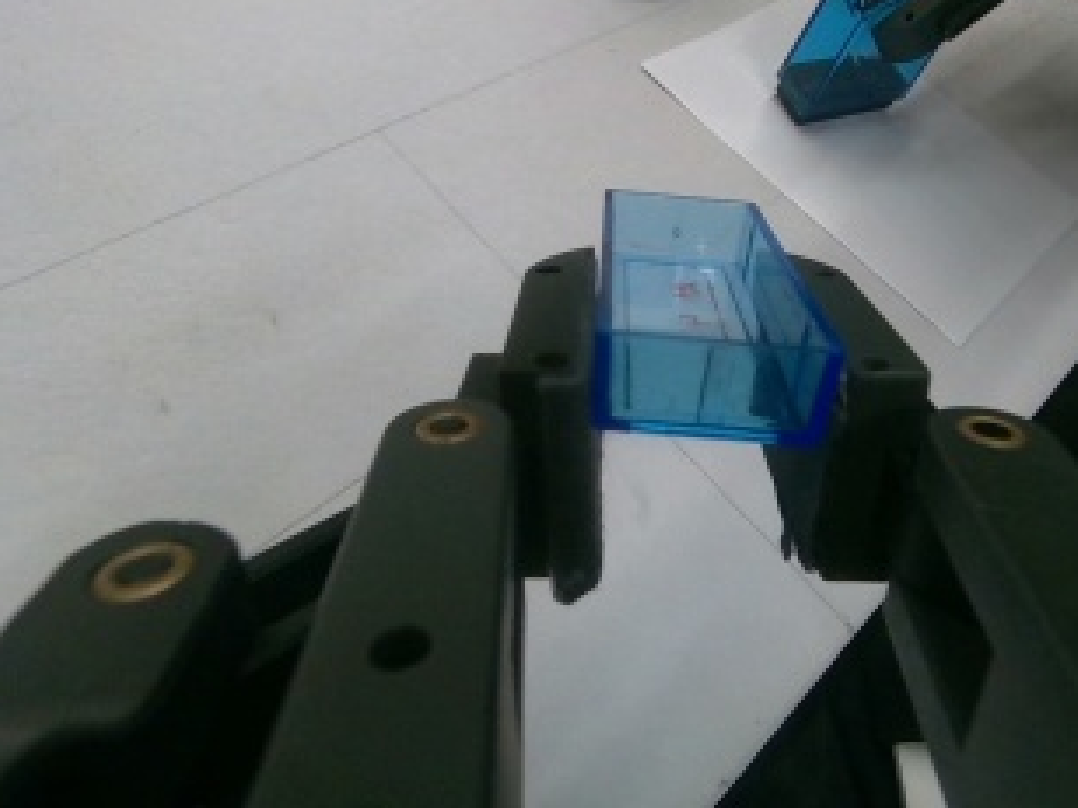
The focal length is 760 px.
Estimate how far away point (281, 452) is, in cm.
17.9
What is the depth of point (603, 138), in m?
0.255
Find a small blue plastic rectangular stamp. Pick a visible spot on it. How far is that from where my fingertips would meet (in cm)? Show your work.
Where the fingertips would meet: pixel (660, 355), depth ≈ 10.8 cm
Small blue plastic rectangular stamp: pixel (715, 341), depth ≈ 9.0 cm
Forward = object depth − fingertip depth = 9.0 − 10.8 = -1.8 cm
Right of the fingertips ≈ 0.6 cm
Down from the fingertips ≈ -0.1 cm
Distance = √(forward² + right² + down²) = √((-1.8)² + 0.6² + (-0.1)²) = 1.9 cm
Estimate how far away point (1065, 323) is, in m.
0.264
